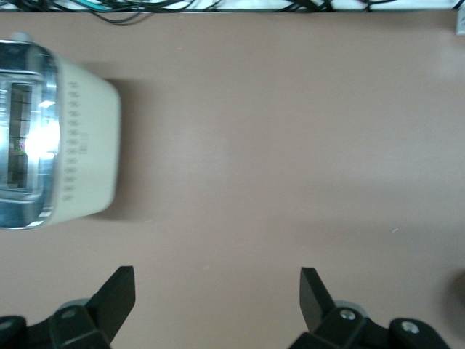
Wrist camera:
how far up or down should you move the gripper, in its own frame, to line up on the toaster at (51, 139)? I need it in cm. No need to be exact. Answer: Shift 9 centimeters up.
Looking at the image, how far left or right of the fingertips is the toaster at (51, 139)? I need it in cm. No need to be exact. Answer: Close to 23 centimeters left.
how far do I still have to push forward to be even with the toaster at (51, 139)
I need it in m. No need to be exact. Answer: Approx. 0.21 meters.
